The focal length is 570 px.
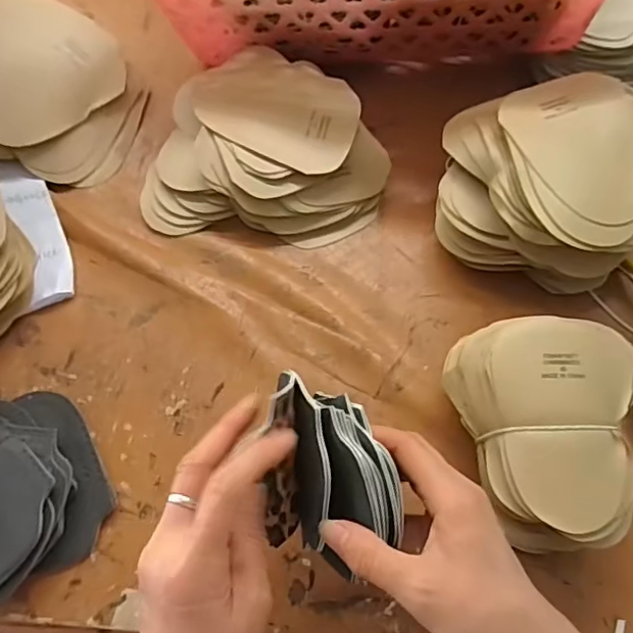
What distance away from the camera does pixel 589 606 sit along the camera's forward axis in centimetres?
35.8

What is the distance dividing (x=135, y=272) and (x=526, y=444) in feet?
1.058

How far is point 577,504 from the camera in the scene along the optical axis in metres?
0.326

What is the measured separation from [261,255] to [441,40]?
24.1 cm

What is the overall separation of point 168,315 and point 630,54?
1.494ft

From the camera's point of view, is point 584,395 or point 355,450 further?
point 584,395

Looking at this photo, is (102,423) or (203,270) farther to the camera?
(203,270)

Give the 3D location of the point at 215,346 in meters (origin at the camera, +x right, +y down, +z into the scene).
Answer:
(-0.077, 0.024, 0.443)

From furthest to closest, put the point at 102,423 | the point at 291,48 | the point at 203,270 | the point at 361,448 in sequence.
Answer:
the point at 291,48, the point at 203,270, the point at 102,423, the point at 361,448

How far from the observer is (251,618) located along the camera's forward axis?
0.273 m

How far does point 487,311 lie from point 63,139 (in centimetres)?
38.3

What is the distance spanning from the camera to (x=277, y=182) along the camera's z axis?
18.32 inches

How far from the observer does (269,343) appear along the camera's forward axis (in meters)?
0.444

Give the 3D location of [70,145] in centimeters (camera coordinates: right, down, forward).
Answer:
(-20.8, -14.4, 50.5)

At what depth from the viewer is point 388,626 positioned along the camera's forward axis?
0.357m

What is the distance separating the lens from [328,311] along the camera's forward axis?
1.482 ft

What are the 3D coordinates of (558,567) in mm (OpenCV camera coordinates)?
(165, 171, 369)

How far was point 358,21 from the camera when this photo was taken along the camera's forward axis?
0.483 meters

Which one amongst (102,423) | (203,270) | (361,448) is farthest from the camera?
(203,270)

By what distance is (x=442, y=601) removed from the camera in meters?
0.260

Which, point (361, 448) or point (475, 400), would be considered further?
point (475, 400)

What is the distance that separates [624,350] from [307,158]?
276 mm
